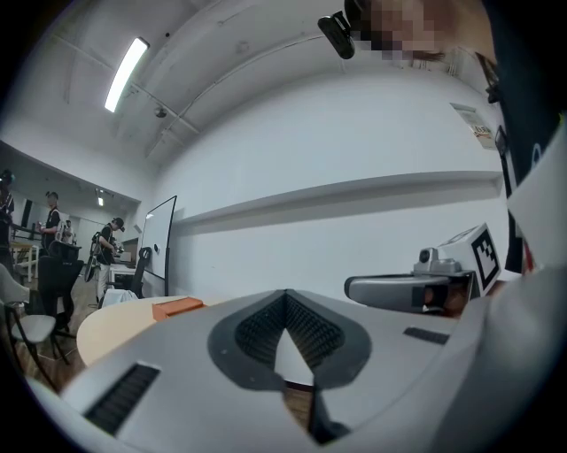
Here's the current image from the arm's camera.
<question>How far is the point at (213, 238) beyond the box near (176, 306) as seen from the camera?</question>
<answer>Around 0.722 meters.</answer>
<question>How far does the camera sit from the point at (199, 289)?</question>
<answer>Around 1.194 meters.</answer>
<question>Quick one: depth of the point at (361, 240)?</question>
<answer>Around 0.743 meters.</answer>
<question>How distant is the box near (176, 306) from the point at (361, 240)?</question>
<answer>Around 1.113 meters.</answer>
<question>Figure out the depth difference between the point at (193, 249) and the closer point at (226, 211)</question>
<answer>Around 0.223 meters.</answer>
<question>What's the as-the-crow-flies distance from the point at (213, 238) to the point at (226, 211)?</question>
<answer>Around 0.351 meters.</answer>
<question>How far is the point at (296, 164) from where the picture was taken?</question>
<answer>Around 0.869 meters.</answer>
